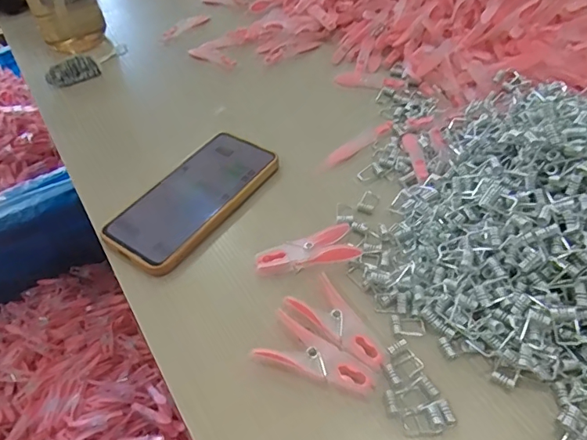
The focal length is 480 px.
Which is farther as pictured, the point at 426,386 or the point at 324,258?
the point at 324,258

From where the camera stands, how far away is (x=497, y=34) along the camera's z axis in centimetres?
52.2

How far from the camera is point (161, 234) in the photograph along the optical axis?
37.9cm

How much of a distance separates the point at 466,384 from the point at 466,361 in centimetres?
1.6

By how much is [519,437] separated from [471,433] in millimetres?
28

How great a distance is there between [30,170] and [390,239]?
92.6 centimetres

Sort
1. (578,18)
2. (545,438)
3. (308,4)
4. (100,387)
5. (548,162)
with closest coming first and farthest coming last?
(545,438), (548,162), (578,18), (308,4), (100,387)

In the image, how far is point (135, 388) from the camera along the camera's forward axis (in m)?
0.81

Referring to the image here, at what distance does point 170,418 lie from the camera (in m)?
0.76

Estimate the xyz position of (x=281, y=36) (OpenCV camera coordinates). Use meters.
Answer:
(-0.015, -0.225, 0.590)

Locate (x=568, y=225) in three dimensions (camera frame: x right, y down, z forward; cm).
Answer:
(17.8, 0.3, 31.1)

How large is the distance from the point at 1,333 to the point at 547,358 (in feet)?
3.14

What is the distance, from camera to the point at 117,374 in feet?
2.75

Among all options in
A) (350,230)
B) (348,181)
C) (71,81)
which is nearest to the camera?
(350,230)

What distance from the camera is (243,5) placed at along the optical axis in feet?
2.20

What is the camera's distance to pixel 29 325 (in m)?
0.91

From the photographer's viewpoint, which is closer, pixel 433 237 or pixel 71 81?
pixel 433 237

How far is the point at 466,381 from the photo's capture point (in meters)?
0.30

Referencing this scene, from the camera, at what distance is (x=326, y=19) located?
591 millimetres

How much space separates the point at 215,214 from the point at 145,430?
53.5 cm

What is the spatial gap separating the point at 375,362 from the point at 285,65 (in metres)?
0.39

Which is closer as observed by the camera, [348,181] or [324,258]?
[324,258]

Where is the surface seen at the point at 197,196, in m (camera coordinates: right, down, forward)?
(-0.080, -0.019, 0.403)
